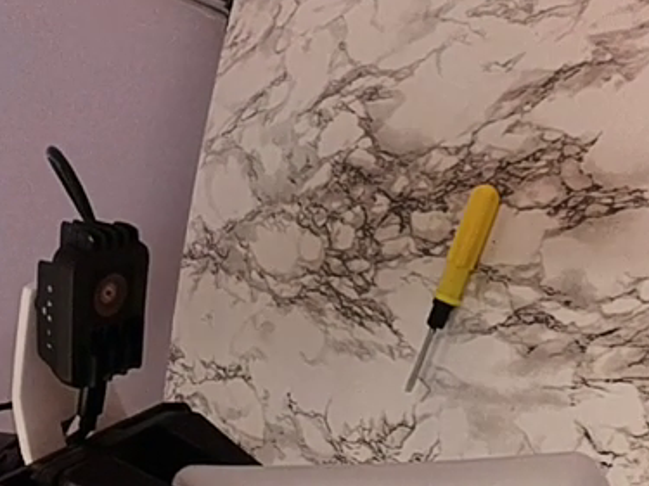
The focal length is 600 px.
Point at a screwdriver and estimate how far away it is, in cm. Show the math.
Location: (480, 213)
Edge pixels: (412, 388), (490, 186)
Size in pixels = √((490 - 412)² + (388 - 186)²) = 217 px
Actual size ≈ 14.5 cm
Depth = focal length · actual size / size in pixels = 600 · 14.5 / 217 = 40.1 cm
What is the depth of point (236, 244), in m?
0.615
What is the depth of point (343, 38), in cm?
53.2
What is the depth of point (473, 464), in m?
0.150
